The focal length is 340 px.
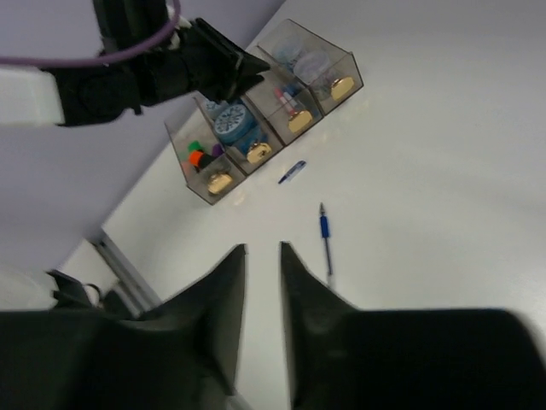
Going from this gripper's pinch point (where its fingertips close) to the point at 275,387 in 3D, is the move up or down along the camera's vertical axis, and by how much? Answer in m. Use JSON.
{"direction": "down", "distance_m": 0.177}

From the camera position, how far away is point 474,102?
0.425 meters

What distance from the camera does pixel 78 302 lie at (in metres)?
0.401

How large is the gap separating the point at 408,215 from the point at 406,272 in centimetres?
7.0

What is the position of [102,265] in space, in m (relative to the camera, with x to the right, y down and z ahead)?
(-0.320, 0.108, 0.623)

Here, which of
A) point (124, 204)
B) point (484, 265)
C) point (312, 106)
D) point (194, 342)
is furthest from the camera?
point (124, 204)

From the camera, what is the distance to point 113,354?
3.8 centimetres

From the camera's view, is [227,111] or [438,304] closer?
[438,304]

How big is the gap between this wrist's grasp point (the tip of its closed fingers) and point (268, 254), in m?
0.313

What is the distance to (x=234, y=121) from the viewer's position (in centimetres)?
52.7

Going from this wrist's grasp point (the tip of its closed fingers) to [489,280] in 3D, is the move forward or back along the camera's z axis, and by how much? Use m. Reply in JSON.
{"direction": "forward", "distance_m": 0.170}

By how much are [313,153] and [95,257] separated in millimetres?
463

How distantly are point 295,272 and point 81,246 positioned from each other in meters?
0.715

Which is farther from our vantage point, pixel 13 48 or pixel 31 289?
pixel 13 48

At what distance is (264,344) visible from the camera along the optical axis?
15.54 inches

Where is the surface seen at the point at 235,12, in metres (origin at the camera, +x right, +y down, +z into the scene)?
(-0.089, -0.445, 0.764)

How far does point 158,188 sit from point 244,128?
251 mm

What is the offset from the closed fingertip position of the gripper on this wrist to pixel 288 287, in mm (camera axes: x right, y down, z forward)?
(9, 3, -54)

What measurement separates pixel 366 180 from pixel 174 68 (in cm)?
26.7

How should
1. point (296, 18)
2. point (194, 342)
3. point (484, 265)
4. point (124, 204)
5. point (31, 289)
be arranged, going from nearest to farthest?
point (194, 342)
point (484, 265)
point (31, 289)
point (124, 204)
point (296, 18)

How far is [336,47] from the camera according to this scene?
521 millimetres

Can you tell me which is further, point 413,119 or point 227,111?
point 227,111

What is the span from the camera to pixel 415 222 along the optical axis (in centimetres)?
38.3

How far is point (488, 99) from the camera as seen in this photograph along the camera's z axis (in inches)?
16.42

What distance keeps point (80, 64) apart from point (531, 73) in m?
0.505

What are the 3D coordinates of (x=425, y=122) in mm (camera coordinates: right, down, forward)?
(200, -112, 445)

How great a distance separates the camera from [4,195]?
583 mm
